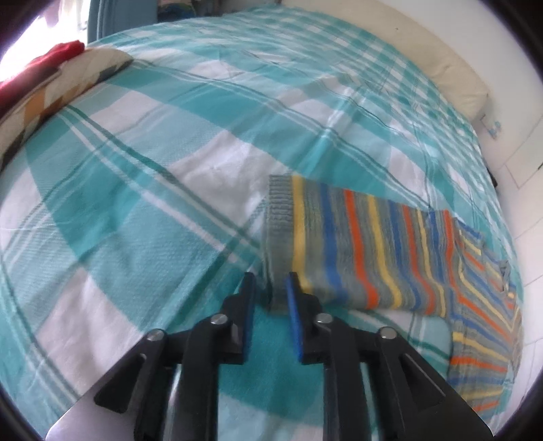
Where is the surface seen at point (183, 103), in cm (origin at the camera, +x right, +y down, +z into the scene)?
(-9.6, -13.6, 19.6)

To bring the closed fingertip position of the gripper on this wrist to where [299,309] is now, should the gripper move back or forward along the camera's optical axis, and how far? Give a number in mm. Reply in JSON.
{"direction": "back", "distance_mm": 45}

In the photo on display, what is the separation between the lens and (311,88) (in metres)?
0.288

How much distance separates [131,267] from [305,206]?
5.27 inches

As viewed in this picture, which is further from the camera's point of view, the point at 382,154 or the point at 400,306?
the point at 382,154

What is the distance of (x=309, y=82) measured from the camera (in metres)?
0.303

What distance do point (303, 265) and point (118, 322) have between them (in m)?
0.129

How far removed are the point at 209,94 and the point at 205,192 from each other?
0.499 feet

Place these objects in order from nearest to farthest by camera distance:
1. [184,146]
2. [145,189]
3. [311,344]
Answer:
[311,344] < [145,189] < [184,146]

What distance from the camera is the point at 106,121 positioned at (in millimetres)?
162

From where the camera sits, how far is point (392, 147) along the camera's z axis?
0.853ft

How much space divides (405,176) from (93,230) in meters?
0.337

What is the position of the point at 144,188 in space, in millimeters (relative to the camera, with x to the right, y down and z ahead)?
(-93, -26, 136)

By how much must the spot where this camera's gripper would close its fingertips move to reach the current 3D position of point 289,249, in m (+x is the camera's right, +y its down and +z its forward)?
(0.015, -0.016, 0.014)

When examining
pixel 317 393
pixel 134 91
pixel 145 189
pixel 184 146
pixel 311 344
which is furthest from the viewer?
pixel 134 91

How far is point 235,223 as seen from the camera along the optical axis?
0.143 meters

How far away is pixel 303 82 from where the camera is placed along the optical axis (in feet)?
0.968

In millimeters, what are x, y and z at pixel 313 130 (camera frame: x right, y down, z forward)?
(51, -105, 218)

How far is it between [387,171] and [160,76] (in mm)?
345

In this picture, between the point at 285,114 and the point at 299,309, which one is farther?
the point at 285,114

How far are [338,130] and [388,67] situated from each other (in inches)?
41.28

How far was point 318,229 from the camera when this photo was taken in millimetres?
156

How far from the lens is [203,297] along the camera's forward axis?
115mm

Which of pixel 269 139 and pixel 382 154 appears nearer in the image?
pixel 269 139

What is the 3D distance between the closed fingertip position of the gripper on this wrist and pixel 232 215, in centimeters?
4.9

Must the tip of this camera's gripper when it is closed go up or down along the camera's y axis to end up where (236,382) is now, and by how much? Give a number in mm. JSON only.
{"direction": "down", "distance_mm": 62}

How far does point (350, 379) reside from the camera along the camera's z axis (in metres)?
0.045
